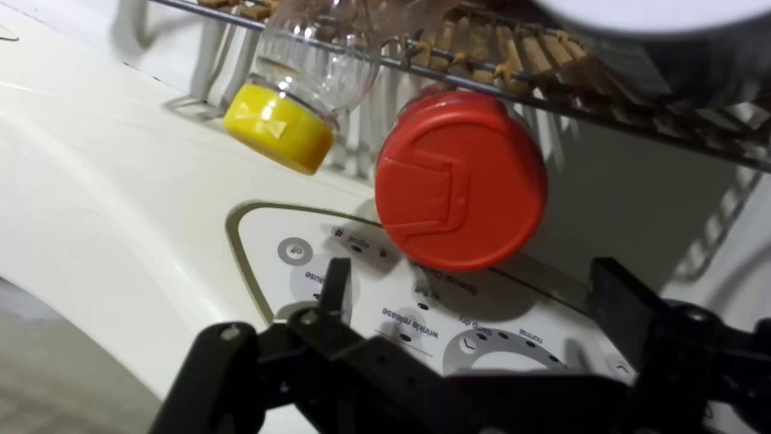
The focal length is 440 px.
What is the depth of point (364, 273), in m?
0.24
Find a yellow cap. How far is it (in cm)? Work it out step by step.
Location: (268, 121)
Edges: (232, 103), (326, 153)
Size in the image = sqrt((326 - 232)^2 + (153 - 103)^2) = 106 px
True size ≈ 3.3 cm
Depth = focal length * true size / size in the image = 440 * 3.3 / 106 = 13.7 cm
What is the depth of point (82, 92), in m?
0.25
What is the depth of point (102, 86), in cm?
26.1
